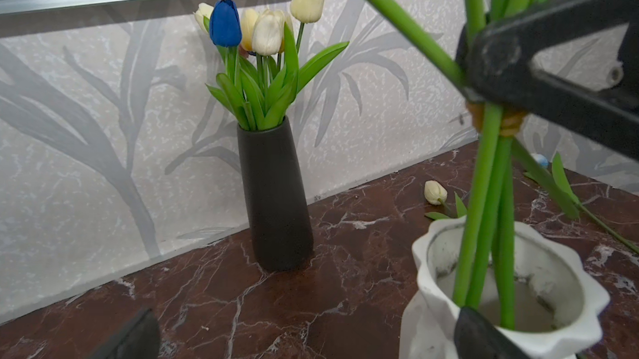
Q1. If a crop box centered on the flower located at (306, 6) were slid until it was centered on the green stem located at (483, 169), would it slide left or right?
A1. Right

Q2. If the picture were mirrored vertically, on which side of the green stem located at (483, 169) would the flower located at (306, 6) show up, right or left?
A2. Left

